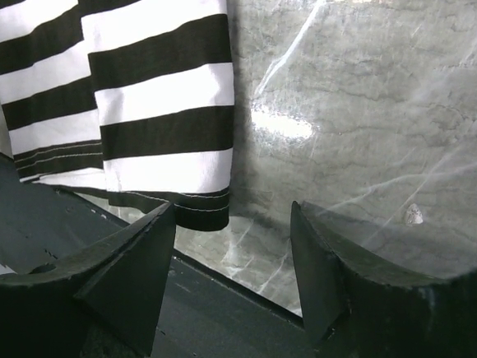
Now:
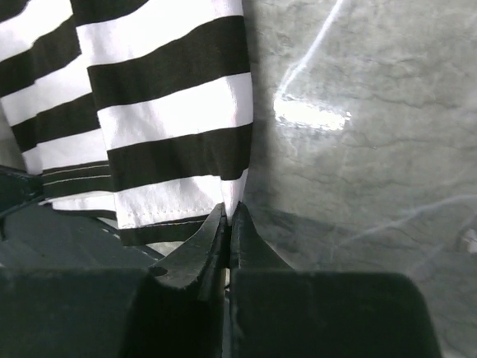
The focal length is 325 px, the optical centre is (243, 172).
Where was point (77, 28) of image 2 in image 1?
[82, 17]
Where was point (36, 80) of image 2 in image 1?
[34, 63]
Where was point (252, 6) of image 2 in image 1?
[241, 9]
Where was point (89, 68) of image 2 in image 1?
[89, 54]
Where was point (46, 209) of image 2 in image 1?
[34, 190]
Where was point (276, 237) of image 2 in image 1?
[253, 214]
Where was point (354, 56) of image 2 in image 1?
[325, 55]
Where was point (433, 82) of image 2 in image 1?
[386, 80]
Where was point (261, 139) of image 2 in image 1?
[243, 125]
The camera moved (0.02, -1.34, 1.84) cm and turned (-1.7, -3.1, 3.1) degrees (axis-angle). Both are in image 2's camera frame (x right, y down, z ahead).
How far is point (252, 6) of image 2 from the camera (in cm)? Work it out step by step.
In image 1: (241, 9)
Lens distortion: small
Without the rotation = (241, 9) rotated by (1.7, 3.1, -3.1) degrees = (249, -3)
Parallax in y = -3 - 6 = -9 px, too small to triangulate
Depth by eye ≈ 11.8 cm
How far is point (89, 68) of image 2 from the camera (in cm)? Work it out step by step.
In image 1: (89, 54)
Lens distortion: small
Without the rotation = (89, 54) rotated by (1.7, 3.1, -3.1) degrees = (102, 54)
Parallax in y = 54 - 68 = -14 px
Pixels from centre = 54 - 172 = -118 px
Depth = (focal length * move down - pixels from centre * move ahead) / parallax = (325 * (-1.34) - (-118) * 1.84) / (-14) = (-435.5 - (-217.12)) / (-14) = -218.38 / (-14) = 15.6 cm
